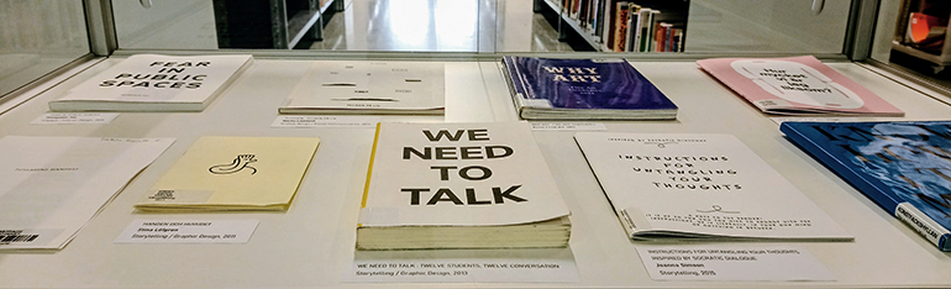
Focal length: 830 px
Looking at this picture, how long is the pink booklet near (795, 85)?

9.6 inches

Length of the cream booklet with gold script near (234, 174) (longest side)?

5.8 inches

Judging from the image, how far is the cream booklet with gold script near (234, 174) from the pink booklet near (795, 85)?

25.4 inches

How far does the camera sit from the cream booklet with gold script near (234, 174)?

26.0 inches

